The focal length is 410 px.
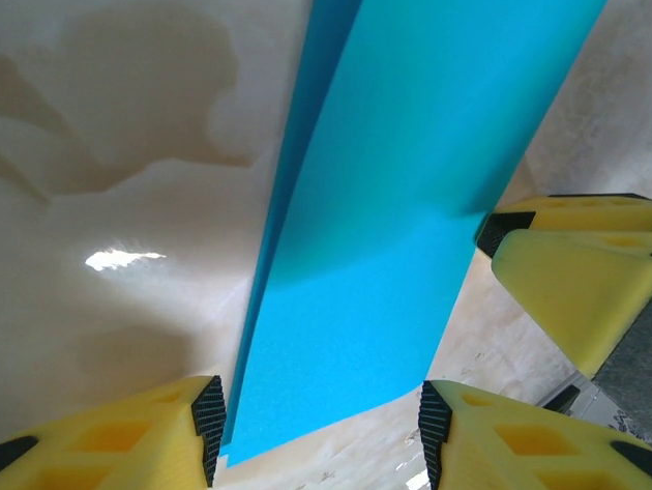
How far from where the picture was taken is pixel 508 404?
76mm

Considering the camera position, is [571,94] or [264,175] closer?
[264,175]

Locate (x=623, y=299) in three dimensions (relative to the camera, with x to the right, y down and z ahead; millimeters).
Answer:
(72, 13, 99)

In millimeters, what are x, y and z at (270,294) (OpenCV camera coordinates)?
(-13, 12, 99)

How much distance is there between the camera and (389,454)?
20.9 cm

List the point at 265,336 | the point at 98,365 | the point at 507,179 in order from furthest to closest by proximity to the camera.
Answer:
1. the point at 507,179
2. the point at 265,336
3. the point at 98,365

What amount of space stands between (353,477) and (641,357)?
0.141 meters

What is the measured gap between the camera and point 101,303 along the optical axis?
0.245 feet

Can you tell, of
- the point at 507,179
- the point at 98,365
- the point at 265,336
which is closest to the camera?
the point at 98,365

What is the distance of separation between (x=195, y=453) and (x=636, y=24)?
19.5 centimetres

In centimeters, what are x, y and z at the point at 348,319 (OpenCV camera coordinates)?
(0.7, 2.3, 12.4)

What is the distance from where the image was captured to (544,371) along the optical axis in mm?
341

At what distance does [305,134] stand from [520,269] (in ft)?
0.250

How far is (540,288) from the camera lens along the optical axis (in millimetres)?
114

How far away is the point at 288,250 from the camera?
9.6 cm

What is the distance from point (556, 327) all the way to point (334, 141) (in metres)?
0.078

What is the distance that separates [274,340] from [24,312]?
0.187ft

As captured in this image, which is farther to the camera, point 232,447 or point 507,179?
point 507,179

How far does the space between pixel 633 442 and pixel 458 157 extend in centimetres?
7.9

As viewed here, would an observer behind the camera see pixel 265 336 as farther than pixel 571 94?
No

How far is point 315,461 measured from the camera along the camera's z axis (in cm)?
16.1

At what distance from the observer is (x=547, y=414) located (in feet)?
0.235

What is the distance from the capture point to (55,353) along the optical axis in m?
0.074
